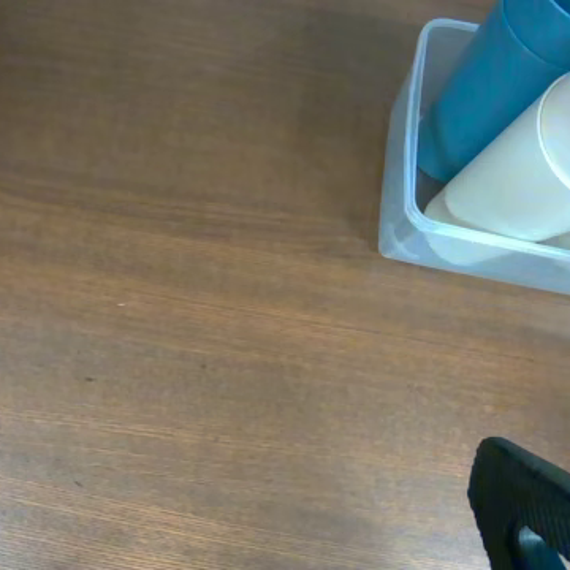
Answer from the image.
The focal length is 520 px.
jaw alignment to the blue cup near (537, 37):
right 7.1 inches, up 2.8 inches
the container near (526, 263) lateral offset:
right 8.9 inches
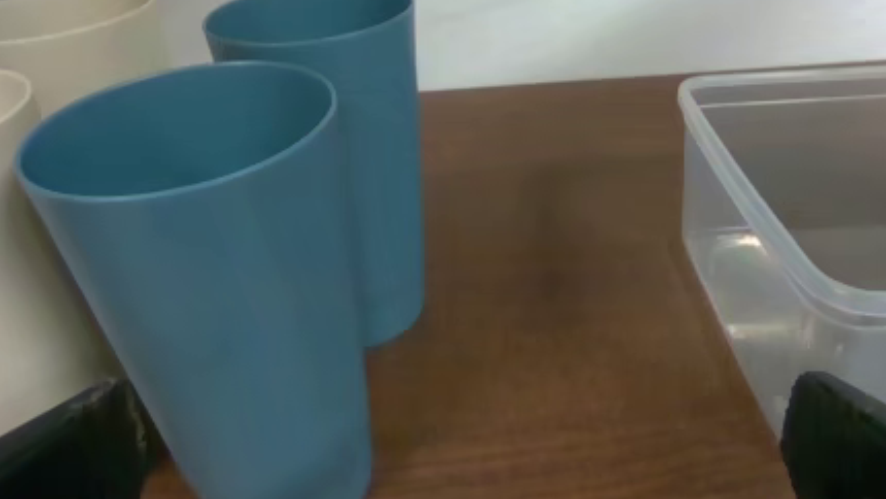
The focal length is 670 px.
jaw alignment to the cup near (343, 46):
left 2.0 inches, up 0.0 inches
